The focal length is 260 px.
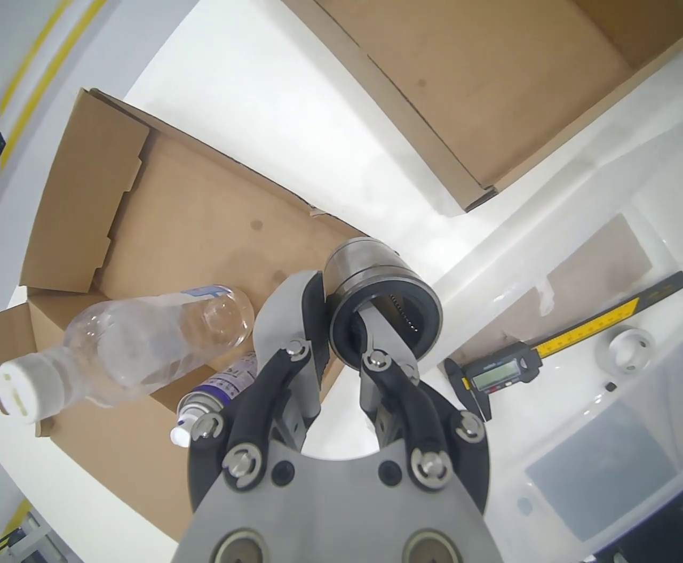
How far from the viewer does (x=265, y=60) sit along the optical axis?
0.795 ft

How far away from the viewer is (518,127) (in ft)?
0.707

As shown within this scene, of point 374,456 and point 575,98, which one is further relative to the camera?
point 575,98

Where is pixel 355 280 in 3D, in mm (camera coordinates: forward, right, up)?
(116, 8, 6)

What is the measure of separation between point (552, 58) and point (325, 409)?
39.9cm

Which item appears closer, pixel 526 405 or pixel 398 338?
pixel 398 338

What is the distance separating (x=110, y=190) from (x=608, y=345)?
1.690 ft

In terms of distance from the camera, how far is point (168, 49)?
0.840 feet

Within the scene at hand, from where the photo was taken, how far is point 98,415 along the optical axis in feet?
0.903

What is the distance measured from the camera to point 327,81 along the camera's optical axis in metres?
0.236

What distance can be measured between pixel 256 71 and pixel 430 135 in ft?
0.648

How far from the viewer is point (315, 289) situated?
116 mm

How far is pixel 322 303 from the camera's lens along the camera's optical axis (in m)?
0.120

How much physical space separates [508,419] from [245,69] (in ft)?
1.443

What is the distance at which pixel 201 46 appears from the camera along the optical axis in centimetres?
25.0

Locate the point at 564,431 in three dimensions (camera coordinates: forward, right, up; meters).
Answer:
(0.238, 0.228, -0.138)

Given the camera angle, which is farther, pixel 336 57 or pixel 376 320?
pixel 336 57

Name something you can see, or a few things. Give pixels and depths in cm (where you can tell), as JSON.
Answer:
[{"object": "clear bin", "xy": [560, 212]}, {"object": "caliper", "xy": [500, 370], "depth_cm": 22.2}, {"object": "spray can", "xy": [213, 395], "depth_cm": 18.7}, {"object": "metal bearing", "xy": [382, 299]}, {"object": "clear bottle", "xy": [134, 342]}, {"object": "small metal ring", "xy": [630, 350]}]
